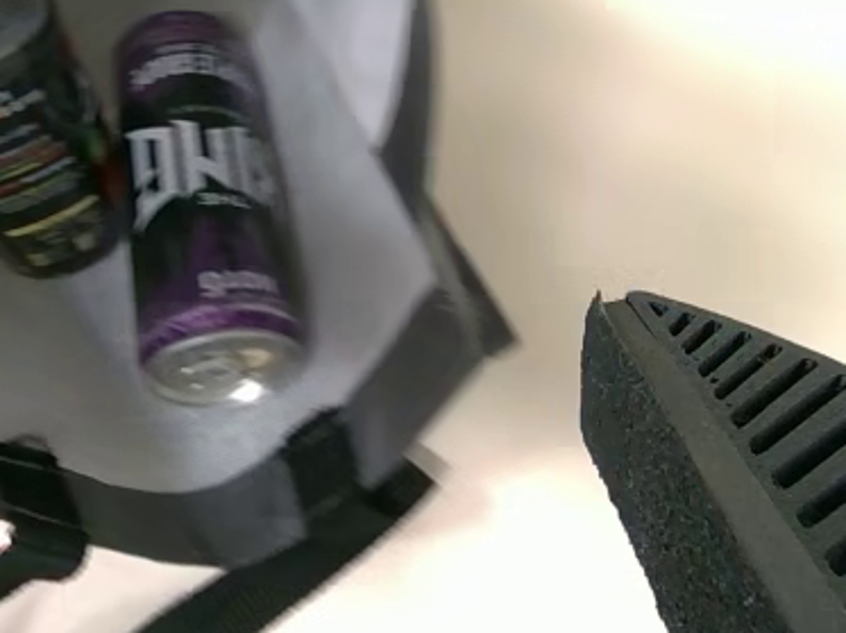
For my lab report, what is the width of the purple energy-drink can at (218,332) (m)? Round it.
About 0.05 m
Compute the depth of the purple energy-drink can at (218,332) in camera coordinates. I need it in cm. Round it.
About 28 cm
